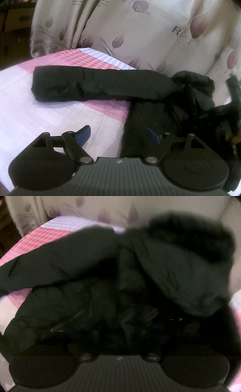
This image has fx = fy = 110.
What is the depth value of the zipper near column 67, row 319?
6.0 in
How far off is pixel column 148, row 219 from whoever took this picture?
11.4 in
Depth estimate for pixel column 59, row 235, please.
12.8 in
